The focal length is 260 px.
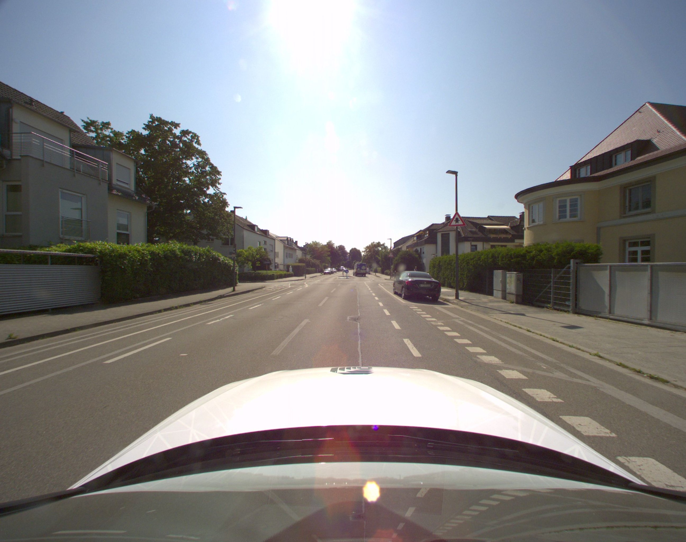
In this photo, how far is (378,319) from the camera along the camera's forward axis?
744cm

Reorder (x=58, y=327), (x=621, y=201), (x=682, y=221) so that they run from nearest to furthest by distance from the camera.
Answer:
(x=58, y=327), (x=682, y=221), (x=621, y=201)

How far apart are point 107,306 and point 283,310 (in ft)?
23.3

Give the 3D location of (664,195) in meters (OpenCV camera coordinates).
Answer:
(16.65, -3.83, 13.51)

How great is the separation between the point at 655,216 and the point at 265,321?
20410 millimetres

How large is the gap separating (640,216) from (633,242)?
3637 mm

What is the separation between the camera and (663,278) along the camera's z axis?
21.3ft

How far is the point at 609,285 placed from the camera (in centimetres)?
787

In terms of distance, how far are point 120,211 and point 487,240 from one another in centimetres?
4351

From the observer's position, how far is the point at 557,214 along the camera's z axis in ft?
57.3

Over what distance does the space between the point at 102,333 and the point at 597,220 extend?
81.9 ft

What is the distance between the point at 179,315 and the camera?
867cm

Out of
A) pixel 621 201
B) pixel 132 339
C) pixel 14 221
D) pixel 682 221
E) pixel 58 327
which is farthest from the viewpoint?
pixel 621 201

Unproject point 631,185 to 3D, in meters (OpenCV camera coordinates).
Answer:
(16.64, -4.84, 15.05)

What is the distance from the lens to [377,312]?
861 cm

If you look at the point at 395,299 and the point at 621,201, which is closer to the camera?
the point at 395,299

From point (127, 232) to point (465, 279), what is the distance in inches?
896

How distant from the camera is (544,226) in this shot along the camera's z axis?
712 inches

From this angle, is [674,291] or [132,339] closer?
[132,339]

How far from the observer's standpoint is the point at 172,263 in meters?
14.2

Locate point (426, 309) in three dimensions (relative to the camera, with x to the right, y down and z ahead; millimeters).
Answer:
(2889, 1446, 9393)

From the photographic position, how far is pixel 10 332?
6155 mm

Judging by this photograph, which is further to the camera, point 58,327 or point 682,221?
point 682,221
